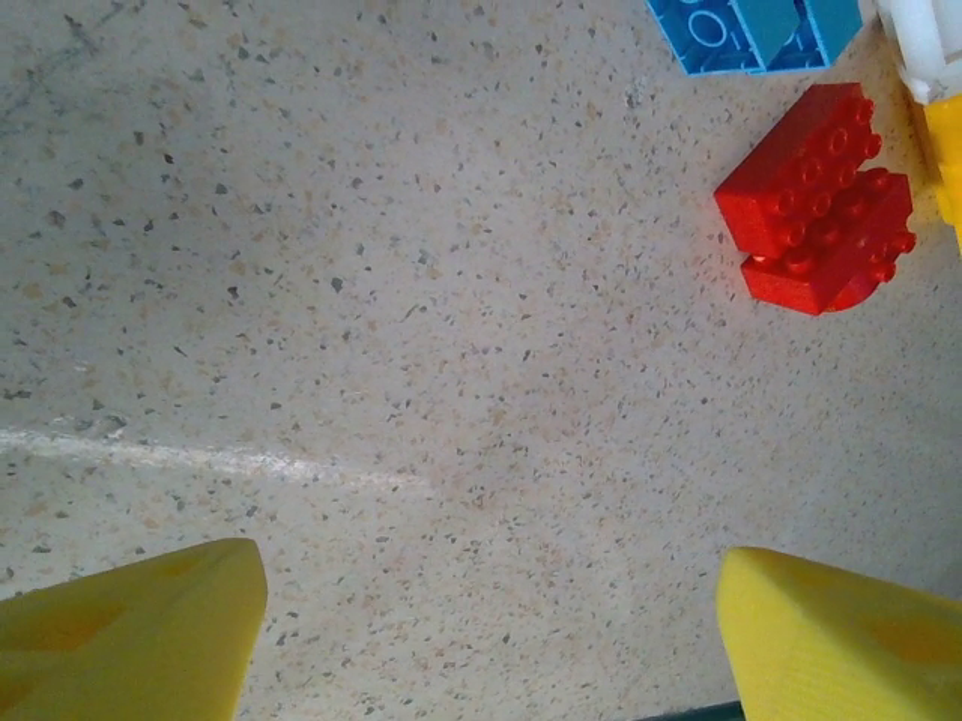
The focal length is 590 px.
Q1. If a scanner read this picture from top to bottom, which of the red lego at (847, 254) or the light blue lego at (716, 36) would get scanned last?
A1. The red lego

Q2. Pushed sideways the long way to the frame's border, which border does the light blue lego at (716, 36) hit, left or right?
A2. Left

